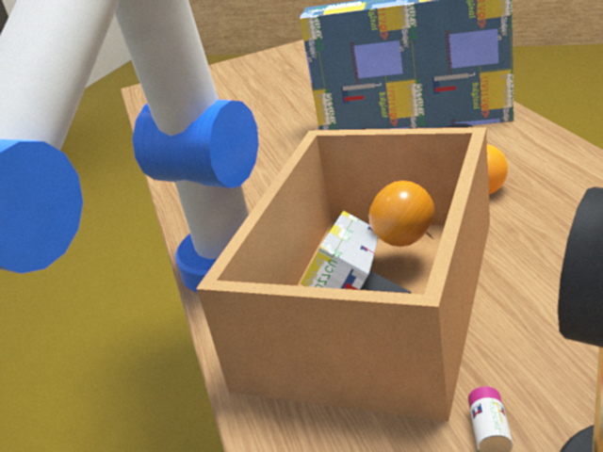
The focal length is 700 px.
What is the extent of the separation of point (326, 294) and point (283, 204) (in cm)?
19.1

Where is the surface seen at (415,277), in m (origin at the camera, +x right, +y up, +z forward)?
(0.120, -0.054, 0.737)

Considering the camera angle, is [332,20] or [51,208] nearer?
[51,208]

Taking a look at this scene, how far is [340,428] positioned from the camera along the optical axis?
58.4 cm

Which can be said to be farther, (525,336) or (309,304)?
(525,336)

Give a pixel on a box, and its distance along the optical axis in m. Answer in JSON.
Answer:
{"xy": [410, 63], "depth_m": 0.991}

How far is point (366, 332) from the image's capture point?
547 mm

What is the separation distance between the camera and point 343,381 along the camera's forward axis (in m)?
0.586

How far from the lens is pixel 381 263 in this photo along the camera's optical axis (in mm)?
769

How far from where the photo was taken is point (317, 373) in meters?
0.590

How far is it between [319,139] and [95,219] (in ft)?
6.967

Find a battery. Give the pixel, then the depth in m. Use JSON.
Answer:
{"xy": [489, 420], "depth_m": 0.532}

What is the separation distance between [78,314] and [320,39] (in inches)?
60.34

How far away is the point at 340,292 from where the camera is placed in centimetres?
54.4

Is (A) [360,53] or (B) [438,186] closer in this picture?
(B) [438,186]

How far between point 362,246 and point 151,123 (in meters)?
0.248

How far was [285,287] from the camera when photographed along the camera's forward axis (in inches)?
22.10

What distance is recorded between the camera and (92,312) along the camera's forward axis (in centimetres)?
222.3

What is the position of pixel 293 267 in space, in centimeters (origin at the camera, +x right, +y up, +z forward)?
(-0.9, -4.5, 74.8)
